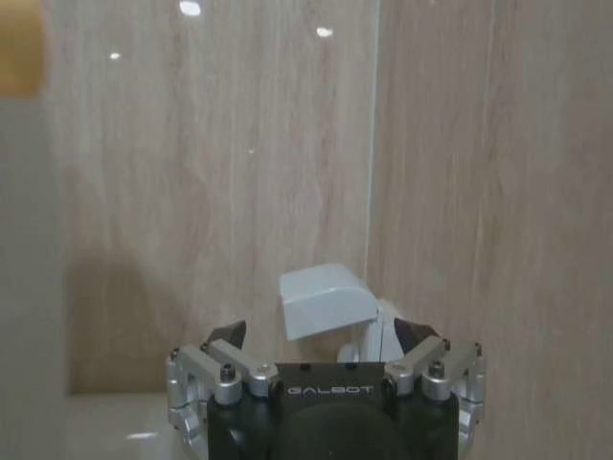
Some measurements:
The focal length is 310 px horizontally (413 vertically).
Query: Estimate, in the real 3D scene, the distance from the small white box near (326,303) to the spot at pixel (193,172).
Result: 278mm
Query: Which one is less deep in the scene, the spot at pixel (360,247) or the small white box near (326,303)?
Result: the small white box near (326,303)
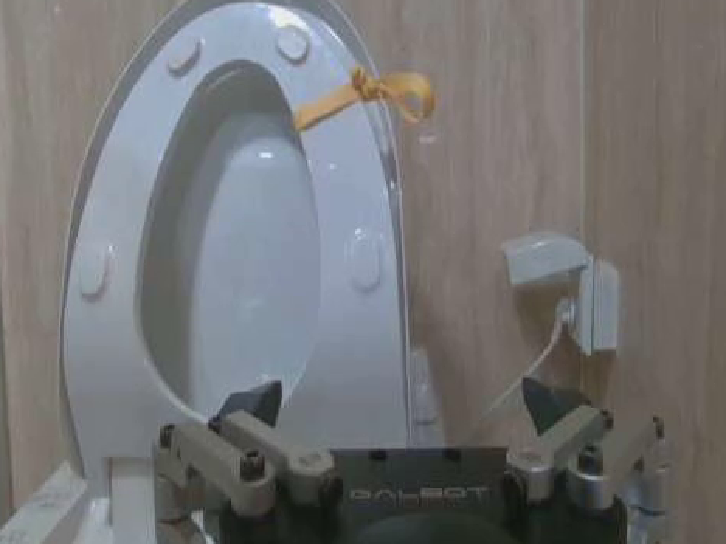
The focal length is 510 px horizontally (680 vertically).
Query: Estimate, in the real 3D scene, the distance from the ribbon near (368,93) to the spot at pixel (489,101).
Result: 360mm
Query: Which one is less deep in the scene, the spot at pixel (86,214) or the spot at pixel (456,84)?
Result: the spot at pixel (86,214)
